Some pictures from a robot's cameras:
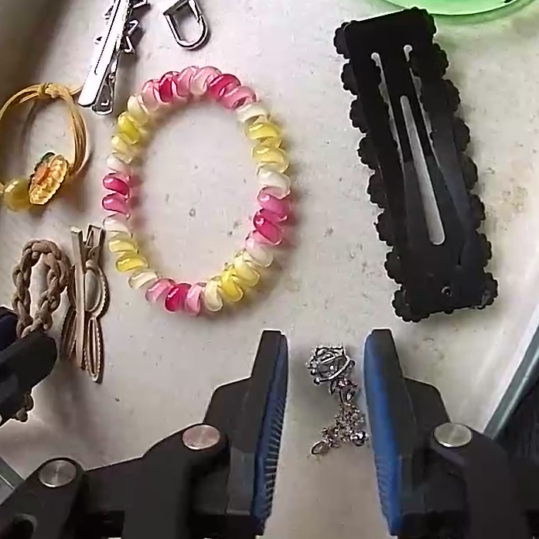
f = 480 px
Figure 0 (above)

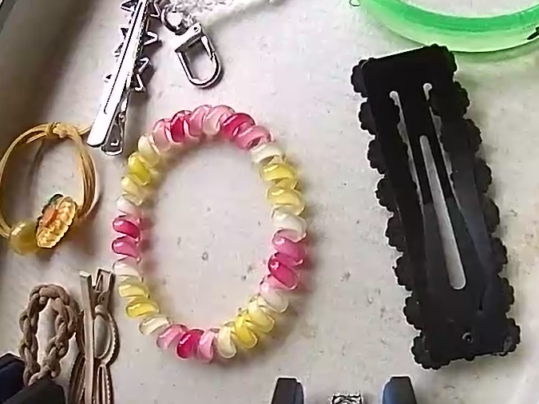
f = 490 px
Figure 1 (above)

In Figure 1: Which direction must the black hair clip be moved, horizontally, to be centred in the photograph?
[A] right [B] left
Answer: B
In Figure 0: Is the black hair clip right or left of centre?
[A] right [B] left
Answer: A
